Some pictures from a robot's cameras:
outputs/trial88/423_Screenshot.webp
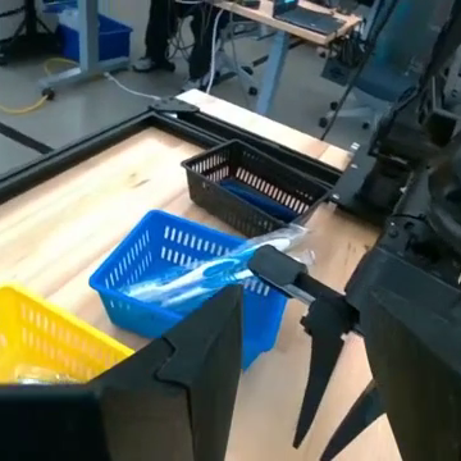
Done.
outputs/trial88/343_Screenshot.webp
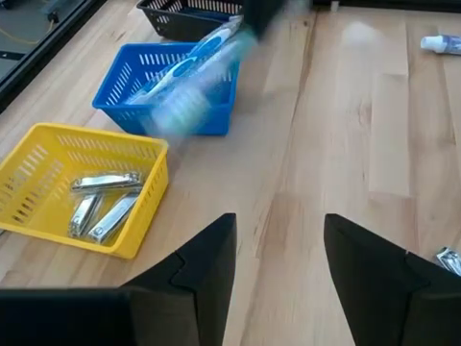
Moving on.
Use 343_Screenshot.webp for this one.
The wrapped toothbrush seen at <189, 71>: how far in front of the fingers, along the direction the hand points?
~280 millimeters
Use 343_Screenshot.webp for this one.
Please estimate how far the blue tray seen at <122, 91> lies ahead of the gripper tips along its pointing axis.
~295 millimeters
